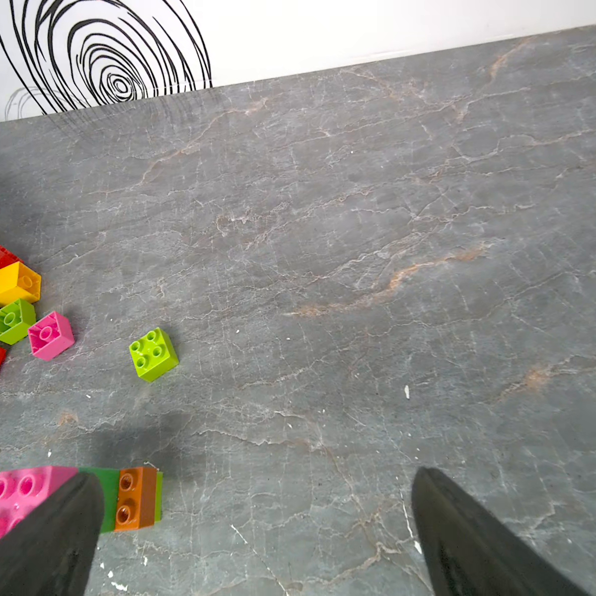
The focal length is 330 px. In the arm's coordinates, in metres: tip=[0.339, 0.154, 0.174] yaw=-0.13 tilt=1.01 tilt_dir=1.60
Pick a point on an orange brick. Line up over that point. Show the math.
Orange brick: at (138, 479)
Where the gripper would land: (314, 498)
Offset right in the image ≈ -0.104 m
Offset up in the image ≈ 0.009 m
Image right, in the arm's axes = (cos(yaw), sin(yaw)) = (cos(-0.13), sin(-0.13)) = (0.992, -0.130)
Image up, in the arm's axes = (-sin(yaw), cos(yaw)) = (0.130, 0.992)
Move = offset right × image right + offset up × image up = -0.104 × (0.992, -0.130) + 0.009 × (0.130, 0.992) = (-0.102, 0.022) m
Goal = tip + move = (0.339, 0.154) + (-0.102, 0.022) = (0.237, 0.176) m
Length of the move = √((-0.102)² + 0.022²) = 0.104 m
Already lined up (within 0.02 m)? 0.104 ≥ 0.02, so no
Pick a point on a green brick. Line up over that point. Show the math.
Green brick: at (152, 350)
Where the gripper would land: (314, 498)
Offset right in the image ≈ -0.128 m
Offset up in the image ≈ 0.103 m
Image right, in the arm's axes = (cos(yaw), sin(yaw)) = (cos(-0.13), sin(-0.13)) = (0.992, -0.130)
Image up, in the arm's axes = (-sin(yaw), cos(yaw)) = (0.130, 0.992)
Move = offset right × image right + offset up × image up = -0.128 × (0.992, -0.130) + 0.103 × (0.130, 0.992) = (-0.114, 0.119) m
Goal = tip + move = (0.339, 0.154) + (-0.114, 0.119) = (0.225, 0.273) m
Length of the move = √((-0.114)² + 0.119²) = 0.165 m
Already lined up (within 0.02 m)? 0.165 ≥ 0.02, so no
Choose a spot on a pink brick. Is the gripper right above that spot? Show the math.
Pink brick: at (49, 334)
Where the gripper would land: (314, 498)
Offset right in the image ≈ -0.243 m
Offset up in the image ≈ 0.129 m
Image right, in the arm's axes = (cos(yaw), sin(yaw)) = (cos(-0.13), sin(-0.13)) = (0.992, -0.130)
Image up, in the arm's axes = (-sin(yaw), cos(yaw)) = (0.130, 0.992)
Move = offset right × image right + offset up × image up = -0.243 × (0.992, -0.130) + 0.129 × (0.130, 0.992) = (-0.224, 0.160) m
Goal = tip + move = (0.339, 0.154) + (-0.224, 0.160) = (0.115, 0.314) m
Length of the move = √((-0.224)² + 0.160²) = 0.275 m
Lined up (within 0.02 m)? 0.275 ≥ 0.02, so no
